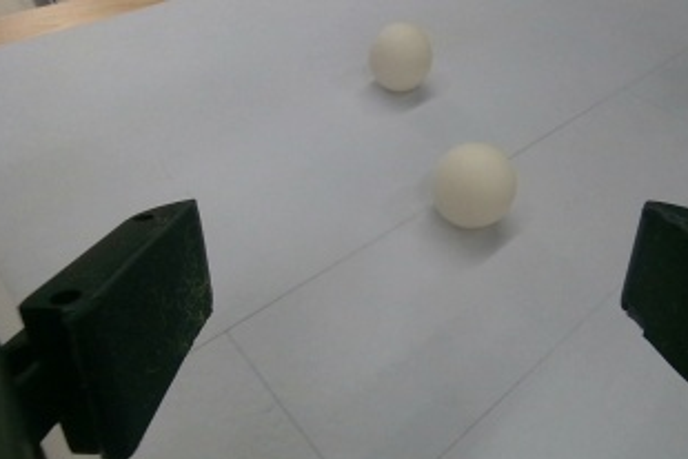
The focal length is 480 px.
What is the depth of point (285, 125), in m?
0.285
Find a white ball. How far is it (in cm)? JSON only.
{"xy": [400, 52], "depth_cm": 28.7}
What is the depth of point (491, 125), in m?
0.296
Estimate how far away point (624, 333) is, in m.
0.205
